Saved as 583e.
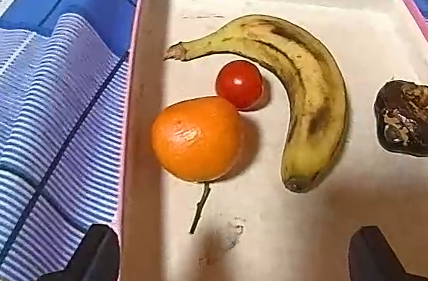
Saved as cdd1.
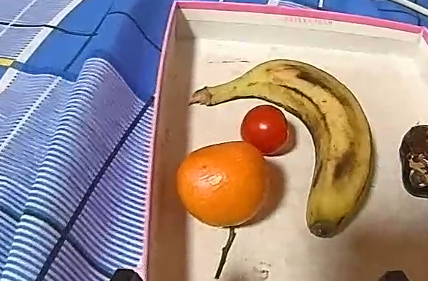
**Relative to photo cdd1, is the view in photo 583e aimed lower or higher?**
lower

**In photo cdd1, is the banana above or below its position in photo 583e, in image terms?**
below

